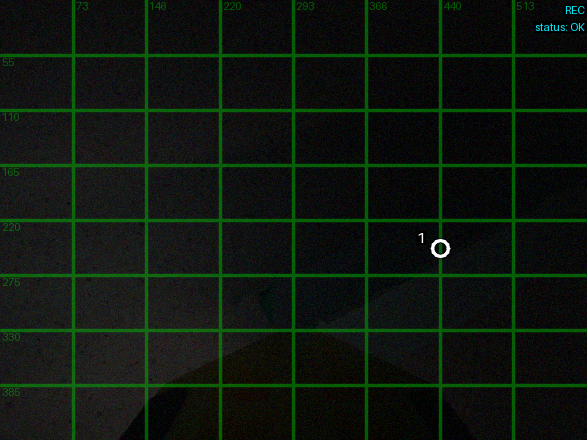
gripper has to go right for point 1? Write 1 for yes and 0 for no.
1
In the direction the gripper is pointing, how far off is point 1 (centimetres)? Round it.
3 cm
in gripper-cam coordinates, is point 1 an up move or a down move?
up
